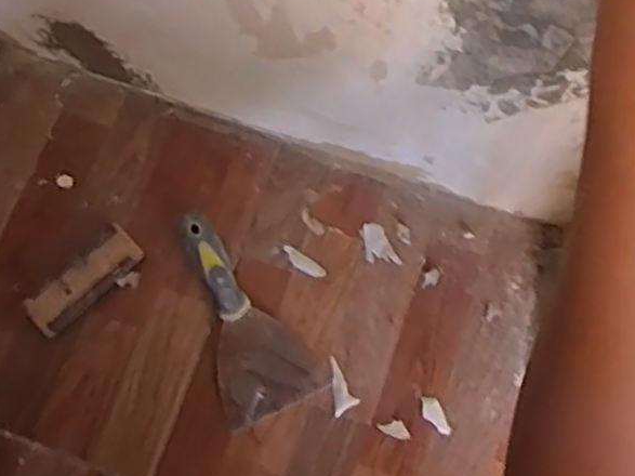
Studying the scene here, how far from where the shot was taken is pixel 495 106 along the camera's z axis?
1.761ft

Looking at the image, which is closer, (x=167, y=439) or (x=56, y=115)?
(x=167, y=439)

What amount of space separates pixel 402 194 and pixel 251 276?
0.17 meters

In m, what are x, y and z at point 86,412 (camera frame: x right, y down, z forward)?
(-0.216, 0.163, 0.659)

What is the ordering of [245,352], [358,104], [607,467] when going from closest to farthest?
[607,467]
[358,104]
[245,352]

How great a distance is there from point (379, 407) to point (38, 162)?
42.1cm

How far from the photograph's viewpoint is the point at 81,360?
67.1cm

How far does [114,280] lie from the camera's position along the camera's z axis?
682 mm

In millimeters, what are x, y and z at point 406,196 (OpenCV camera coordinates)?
(90, -42, 714)

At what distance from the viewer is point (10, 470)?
636 millimetres

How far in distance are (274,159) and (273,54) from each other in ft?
0.53

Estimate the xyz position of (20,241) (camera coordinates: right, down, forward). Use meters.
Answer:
(-0.297, 0.004, 0.703)

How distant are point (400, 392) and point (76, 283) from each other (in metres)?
0.32

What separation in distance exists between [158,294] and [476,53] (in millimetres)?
382

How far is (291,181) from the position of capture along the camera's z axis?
72.0 centimetres

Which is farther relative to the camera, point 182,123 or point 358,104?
point 182,123

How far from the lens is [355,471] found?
64.9 centimetres

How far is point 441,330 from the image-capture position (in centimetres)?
67.9

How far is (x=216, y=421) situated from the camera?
2.172 feet

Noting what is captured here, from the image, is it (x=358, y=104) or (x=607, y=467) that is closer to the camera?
(x=607, y=467)

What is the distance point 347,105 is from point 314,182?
0.12 m

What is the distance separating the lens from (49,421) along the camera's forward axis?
0.66 m

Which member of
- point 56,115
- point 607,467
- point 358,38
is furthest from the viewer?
point 56,115
